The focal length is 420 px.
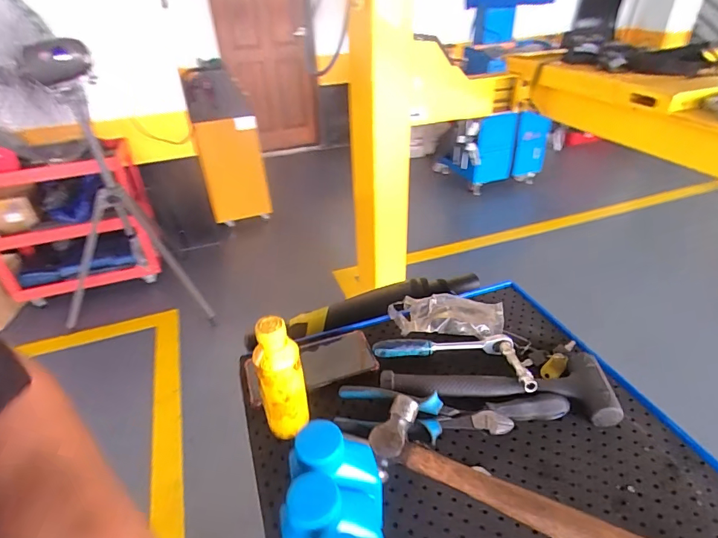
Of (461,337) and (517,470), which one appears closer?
(517,470)

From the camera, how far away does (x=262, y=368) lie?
1.429ft

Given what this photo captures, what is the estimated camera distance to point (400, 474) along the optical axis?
455mm

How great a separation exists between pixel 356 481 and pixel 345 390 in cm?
16.5

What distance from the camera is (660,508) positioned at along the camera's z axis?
0.420m

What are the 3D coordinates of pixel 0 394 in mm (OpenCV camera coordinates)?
(-240, 84, 282)

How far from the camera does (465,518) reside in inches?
16.58

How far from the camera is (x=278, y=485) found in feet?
1.483

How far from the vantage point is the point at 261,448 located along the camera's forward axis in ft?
1.644

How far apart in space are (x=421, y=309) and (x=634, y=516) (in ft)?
1.145

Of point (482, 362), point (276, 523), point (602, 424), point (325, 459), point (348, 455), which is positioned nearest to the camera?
point (325, 459)

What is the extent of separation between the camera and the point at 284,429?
48.6 cm

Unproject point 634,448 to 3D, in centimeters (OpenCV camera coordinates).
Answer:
(30.7, 20.1, 47.0)

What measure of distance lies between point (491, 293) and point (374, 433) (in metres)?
0.338

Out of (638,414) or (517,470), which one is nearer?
(517,470)

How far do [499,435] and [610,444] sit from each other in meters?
0.122

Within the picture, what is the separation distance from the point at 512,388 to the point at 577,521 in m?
0.174

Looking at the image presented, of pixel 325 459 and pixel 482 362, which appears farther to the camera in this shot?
pixel 482 362

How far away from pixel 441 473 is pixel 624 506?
18.8 centimetres

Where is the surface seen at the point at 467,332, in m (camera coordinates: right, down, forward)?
(0.156, 0.093, 0.611)

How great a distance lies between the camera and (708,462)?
1.497 ft

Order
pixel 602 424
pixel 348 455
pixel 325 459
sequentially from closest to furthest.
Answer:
1. pixel 325 459
2. pixel 348 455
3. pixel 602 424

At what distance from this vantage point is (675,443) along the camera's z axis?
477mm
